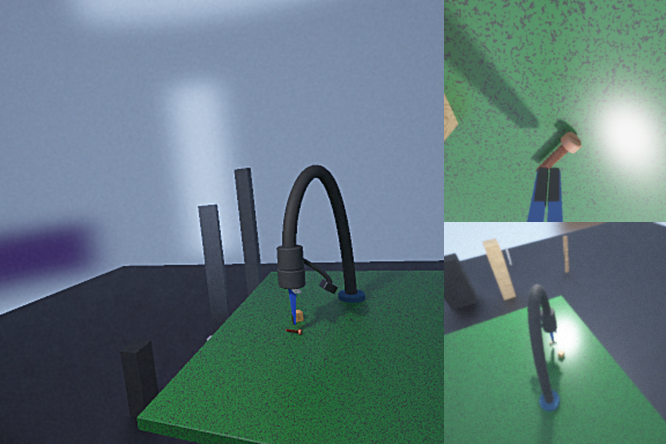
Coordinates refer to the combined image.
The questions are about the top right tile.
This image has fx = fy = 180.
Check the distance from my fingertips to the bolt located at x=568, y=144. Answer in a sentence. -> I'd put it at 0.02 meters.
